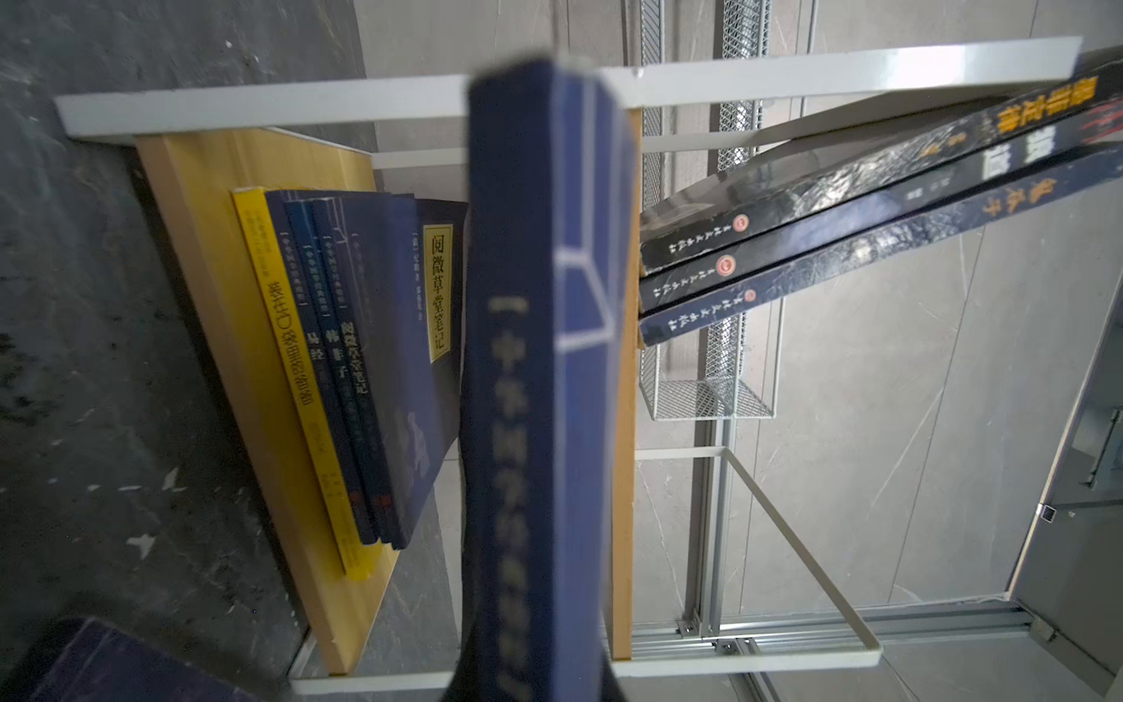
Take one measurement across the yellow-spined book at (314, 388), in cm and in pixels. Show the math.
True size: about 20.8 cm
Opposite edges: (253, 188), (371, 574)
Size in pixels = sqrt((371 - 253)^2 + (574 - 188)^2) = 404 px
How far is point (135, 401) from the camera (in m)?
0.161
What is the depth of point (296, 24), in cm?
29.8
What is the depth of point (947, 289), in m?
0.514
